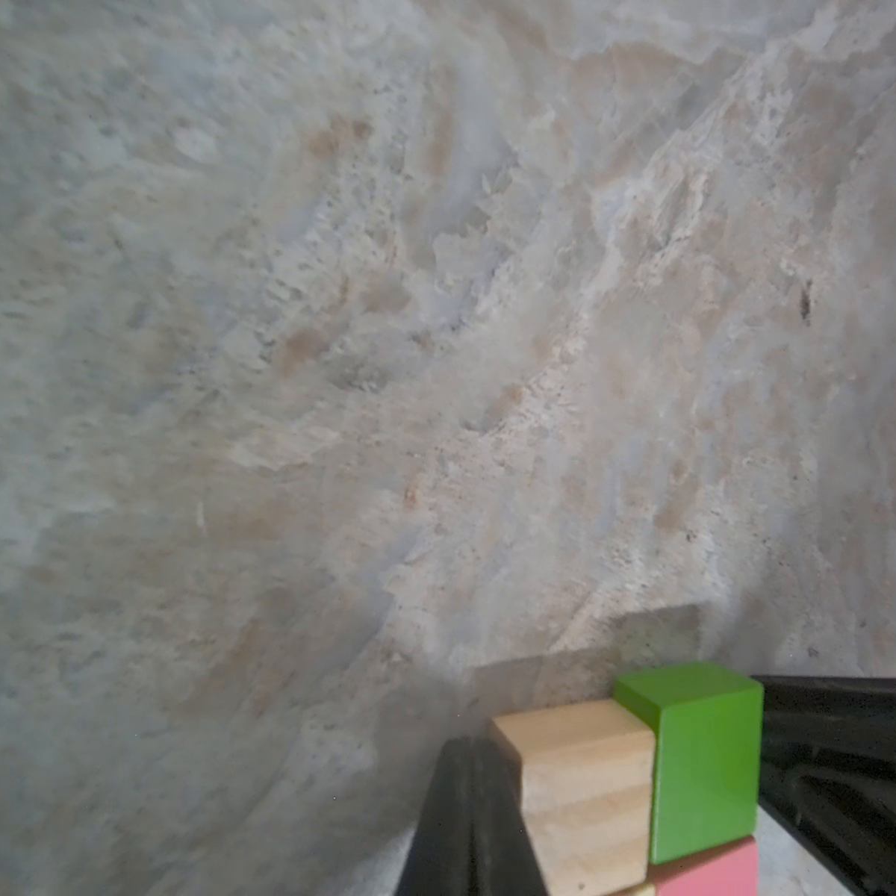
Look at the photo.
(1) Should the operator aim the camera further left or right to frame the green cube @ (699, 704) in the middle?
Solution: Right.
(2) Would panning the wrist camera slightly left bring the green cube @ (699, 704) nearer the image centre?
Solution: No.
